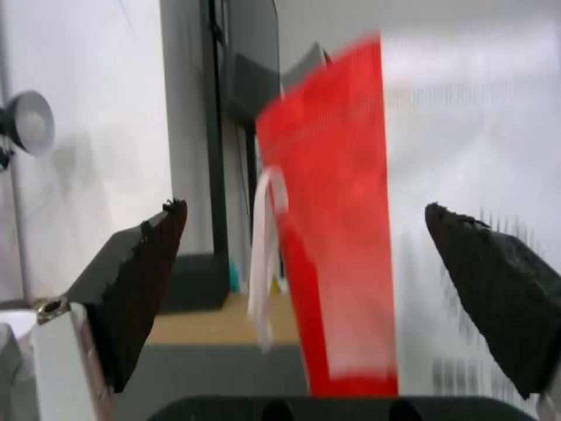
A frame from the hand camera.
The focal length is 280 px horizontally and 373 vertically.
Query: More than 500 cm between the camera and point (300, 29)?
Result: no
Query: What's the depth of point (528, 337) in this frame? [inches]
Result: Close to 3.0 in.
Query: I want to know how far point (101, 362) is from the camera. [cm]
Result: It's 7.7 cm away.
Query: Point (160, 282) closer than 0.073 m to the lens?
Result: no
